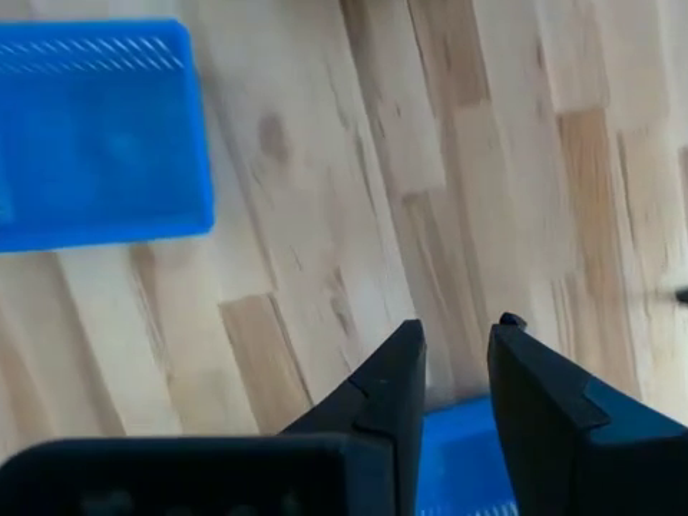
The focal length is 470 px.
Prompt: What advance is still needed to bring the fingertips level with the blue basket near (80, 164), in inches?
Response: Measured along the approach axis, the fingertips are short of the blue basket near (80, 164) by 7.9in.

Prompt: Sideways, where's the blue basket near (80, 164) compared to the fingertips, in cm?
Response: With respect to the gripper tips, the lateral displacement of the blue basket near (80, 164) is 22.4cm to the left.

